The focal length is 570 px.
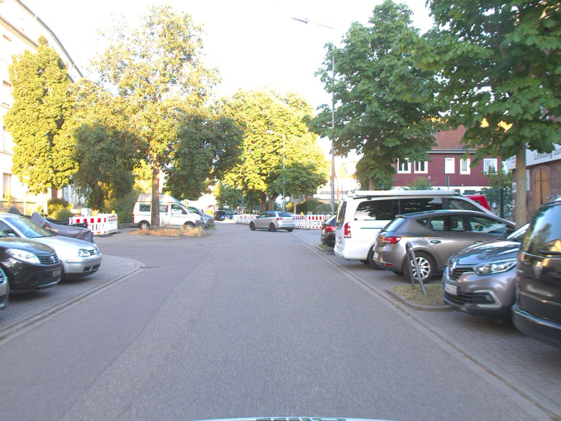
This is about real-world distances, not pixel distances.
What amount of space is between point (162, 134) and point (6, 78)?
1483 cm

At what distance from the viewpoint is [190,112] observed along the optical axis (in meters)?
32.8

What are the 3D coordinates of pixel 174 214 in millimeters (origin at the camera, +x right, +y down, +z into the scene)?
(-7123, 262, 37836)

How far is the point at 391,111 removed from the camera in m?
20.4

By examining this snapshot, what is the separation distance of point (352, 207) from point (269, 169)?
52.0 meters

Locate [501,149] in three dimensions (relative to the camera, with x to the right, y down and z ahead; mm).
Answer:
(4146, -1091, 10664)

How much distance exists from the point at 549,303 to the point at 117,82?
3319cm

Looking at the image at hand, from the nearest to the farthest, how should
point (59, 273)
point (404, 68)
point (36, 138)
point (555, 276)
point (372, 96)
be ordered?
1. point (555, 276)
2. point (59, 273)
3. point (404, 68)
4. point (372, 96)
5. point (36, 138)

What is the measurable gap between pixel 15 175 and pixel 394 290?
1206 inches

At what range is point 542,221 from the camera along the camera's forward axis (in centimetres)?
582

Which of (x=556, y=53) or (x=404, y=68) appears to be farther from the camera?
(x=404, y=68)

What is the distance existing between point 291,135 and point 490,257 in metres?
48.2

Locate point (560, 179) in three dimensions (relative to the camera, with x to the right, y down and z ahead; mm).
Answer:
(10023, -1069, 20419)

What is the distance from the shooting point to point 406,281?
39.4 feet

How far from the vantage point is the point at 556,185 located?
20.8m

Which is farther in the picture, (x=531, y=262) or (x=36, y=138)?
(x=36, y=138)

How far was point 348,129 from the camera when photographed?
20.6 metres

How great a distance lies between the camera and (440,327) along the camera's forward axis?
24.5ft

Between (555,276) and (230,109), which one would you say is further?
(230,109)

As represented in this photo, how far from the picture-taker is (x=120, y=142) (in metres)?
31.3

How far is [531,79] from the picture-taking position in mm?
9182

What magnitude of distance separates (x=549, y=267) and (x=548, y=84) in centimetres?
633

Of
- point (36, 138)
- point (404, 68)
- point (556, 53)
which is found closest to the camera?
point (556, 53)
